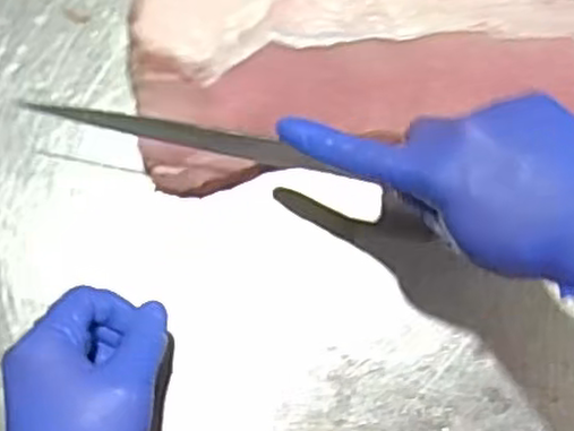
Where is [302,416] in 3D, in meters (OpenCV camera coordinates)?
(0.010, 0.133, 0.511)

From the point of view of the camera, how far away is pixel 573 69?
1.612 feet

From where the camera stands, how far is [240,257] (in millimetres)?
526

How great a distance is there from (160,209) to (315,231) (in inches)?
3.99

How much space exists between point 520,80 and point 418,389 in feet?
0.681

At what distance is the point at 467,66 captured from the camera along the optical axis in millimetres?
490

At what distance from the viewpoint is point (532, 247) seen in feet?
1.234

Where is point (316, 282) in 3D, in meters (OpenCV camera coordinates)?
(0.020, 0.045, 0.526)

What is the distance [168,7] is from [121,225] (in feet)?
0.449

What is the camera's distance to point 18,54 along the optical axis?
0.547m

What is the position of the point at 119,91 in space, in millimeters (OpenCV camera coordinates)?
(-106, -77, 539)

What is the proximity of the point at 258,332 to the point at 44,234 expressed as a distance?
5.88 inches

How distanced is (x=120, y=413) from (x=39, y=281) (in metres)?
0.154

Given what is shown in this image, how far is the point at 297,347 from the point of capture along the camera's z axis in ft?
1.706

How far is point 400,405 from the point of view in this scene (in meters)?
0.512

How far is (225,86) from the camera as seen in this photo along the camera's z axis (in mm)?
489

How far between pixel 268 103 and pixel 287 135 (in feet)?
0.183

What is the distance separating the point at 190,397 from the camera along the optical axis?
0.516m
